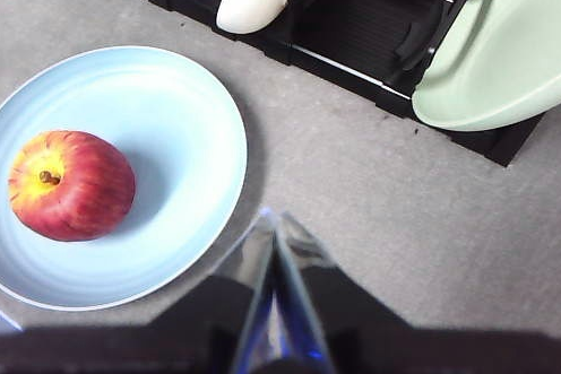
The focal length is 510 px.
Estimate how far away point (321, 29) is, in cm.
41.4
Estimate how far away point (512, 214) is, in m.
0.341
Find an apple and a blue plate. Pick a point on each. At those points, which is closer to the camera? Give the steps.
Apple: pixel (71, 184), depth ≈ 29.7 cm
Blue plate: pixel (149, 102), depth ≈ 39.9 cm
Depths: 29.7 < 39.9
Closer: apple
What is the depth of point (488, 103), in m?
0.275
